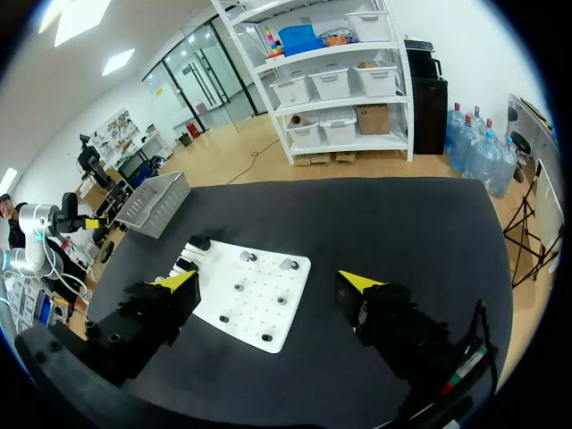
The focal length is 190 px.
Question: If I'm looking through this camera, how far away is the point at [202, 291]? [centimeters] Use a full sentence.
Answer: From the lens, the point at [202, 291] is about 31.2 cm away.

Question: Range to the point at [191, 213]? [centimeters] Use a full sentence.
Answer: The camera sees the point at [191, 213] at a depth of 51.7 cm.

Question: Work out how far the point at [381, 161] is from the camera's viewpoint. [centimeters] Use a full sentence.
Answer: In this image, the depth of the point at [381, 161] is roughly 141.6 cm.

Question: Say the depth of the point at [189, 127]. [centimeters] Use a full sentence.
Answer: The camera is separated from the point at [189, 127] by 393.3 cm.

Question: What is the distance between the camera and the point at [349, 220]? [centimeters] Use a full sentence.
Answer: The z-distance from the camera to the point at [349, 220] is 31.3 cm.

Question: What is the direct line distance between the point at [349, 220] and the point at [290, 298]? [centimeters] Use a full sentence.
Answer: The distance of the point at [349, 220] from the point at [290, 298] is about 16.5 cm.

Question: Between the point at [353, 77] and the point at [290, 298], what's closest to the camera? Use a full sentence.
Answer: Of the point at [353, 77] and the point at [290, 298], the one in front from the camera's view is the point at [290, 298].

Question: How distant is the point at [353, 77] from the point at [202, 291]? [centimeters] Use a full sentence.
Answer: The 3D distance between the point at [202, 291] and the point at [353, 77] comes to 164.2 cm.

